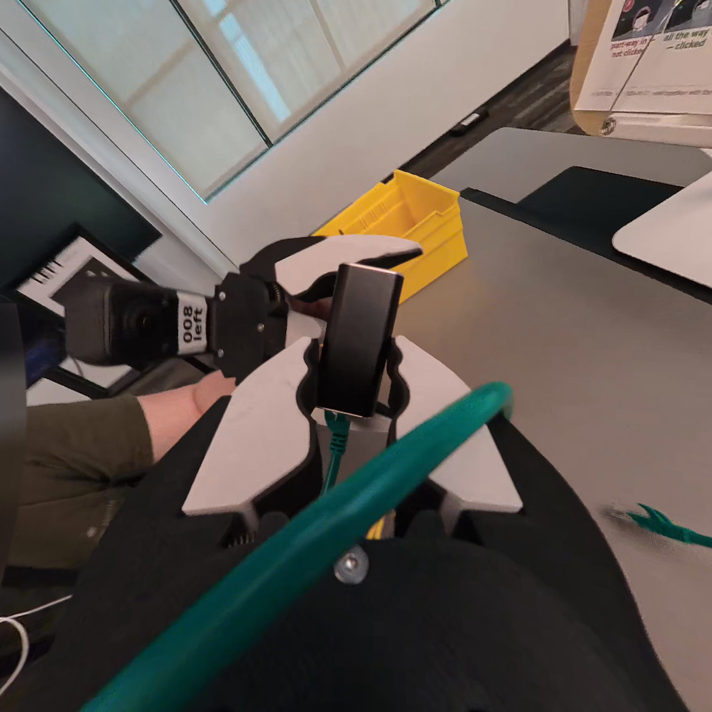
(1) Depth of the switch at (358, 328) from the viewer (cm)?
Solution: 12.7 centimeters
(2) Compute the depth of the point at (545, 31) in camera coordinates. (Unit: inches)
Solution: 92.1 inches
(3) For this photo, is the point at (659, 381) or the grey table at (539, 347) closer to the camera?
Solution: the point at (659, 381)
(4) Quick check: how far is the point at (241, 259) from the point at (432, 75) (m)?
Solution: 2.148 meters
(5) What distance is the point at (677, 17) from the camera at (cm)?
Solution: 20.3 centimeters
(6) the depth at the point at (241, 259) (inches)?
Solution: 109.4 inches
